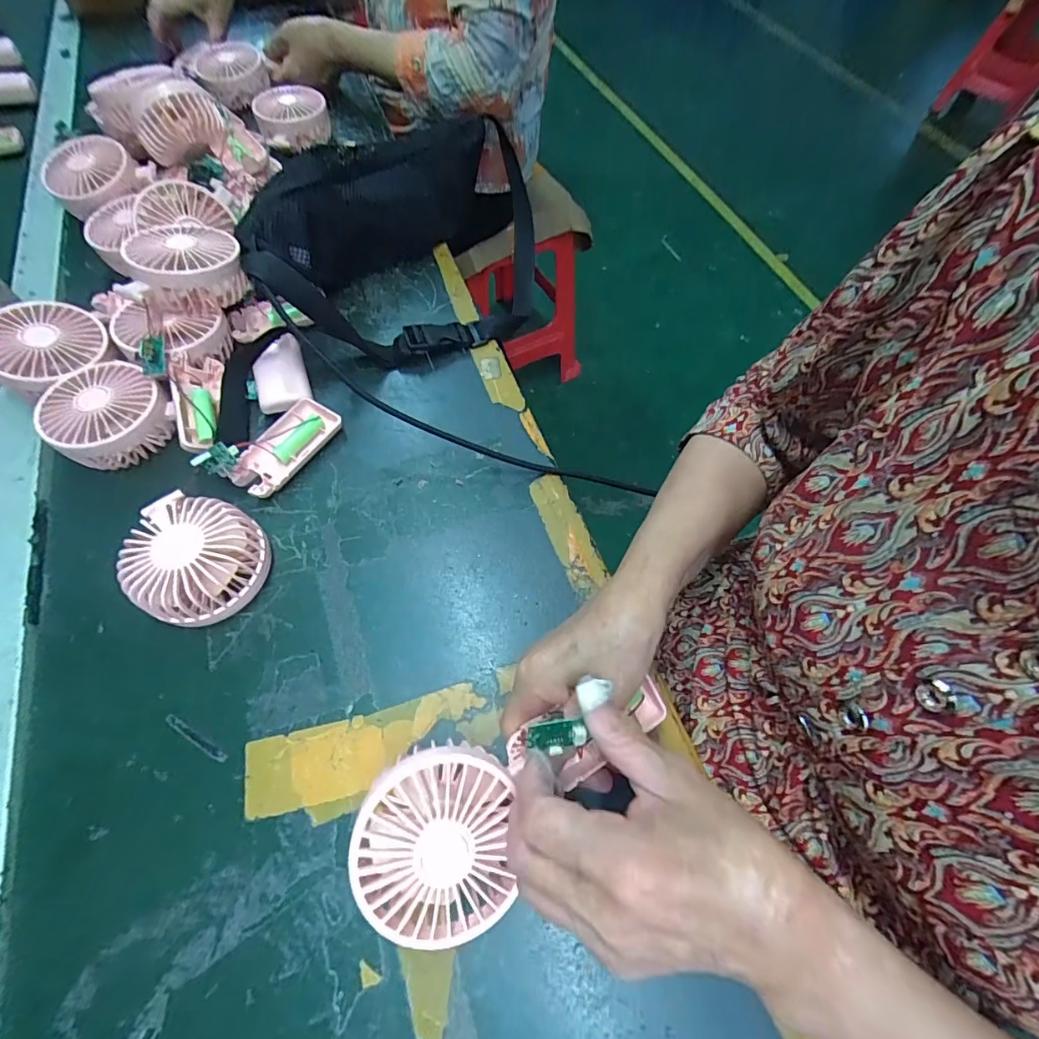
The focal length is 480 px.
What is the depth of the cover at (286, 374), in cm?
42.8
